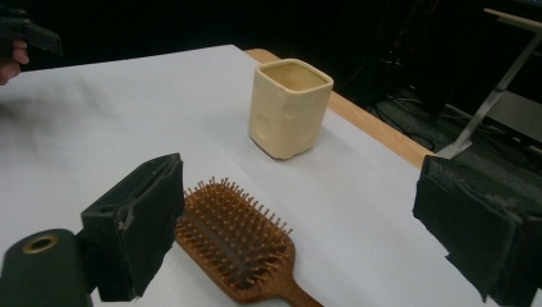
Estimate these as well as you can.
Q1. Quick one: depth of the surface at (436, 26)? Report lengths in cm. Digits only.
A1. 160.3

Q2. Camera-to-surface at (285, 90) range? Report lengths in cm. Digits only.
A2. 31.2

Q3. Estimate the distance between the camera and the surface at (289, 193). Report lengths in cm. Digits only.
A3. 34.3

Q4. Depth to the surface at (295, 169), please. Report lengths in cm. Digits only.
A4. 37.7

